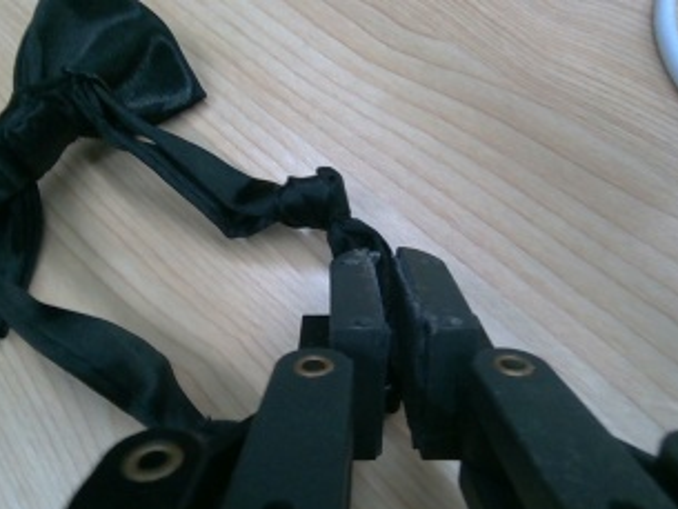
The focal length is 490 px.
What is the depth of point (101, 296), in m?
0.120
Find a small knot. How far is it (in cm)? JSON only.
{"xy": [312, 196], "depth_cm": 9.7}
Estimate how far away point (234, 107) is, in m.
0.144
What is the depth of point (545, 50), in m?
0.146
